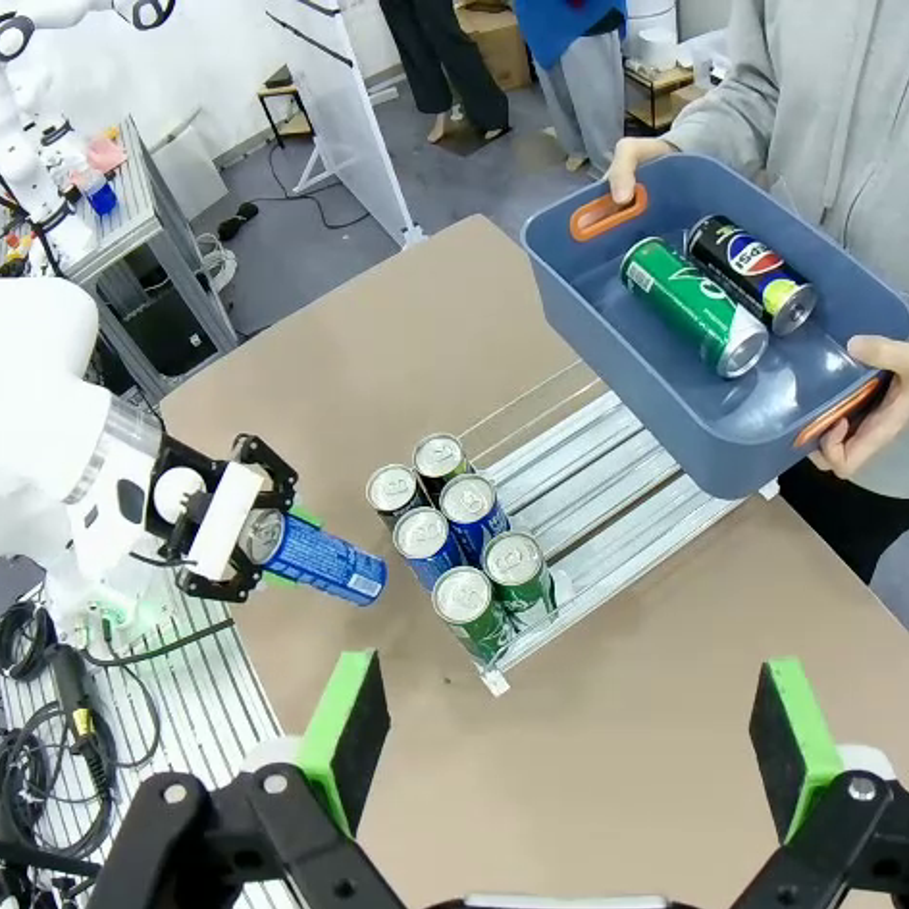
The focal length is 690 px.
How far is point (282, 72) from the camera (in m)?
2.702
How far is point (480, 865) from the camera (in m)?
0.589
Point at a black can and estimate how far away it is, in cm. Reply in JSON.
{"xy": [753, 270], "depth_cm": 53.3}
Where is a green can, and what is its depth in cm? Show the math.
Position in the image: (467, 605)
Opposite edges: (453, 630), (494, 595)
Apparent size = sqrt((494 - 453)^2 + (630 - 595)^2) = 54 px
Actual size: about 4.7 cm
Distance = focal length * actual size / apparent size = 690 * 4.7 / 54 = 60.1 cm
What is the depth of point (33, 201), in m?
1.251
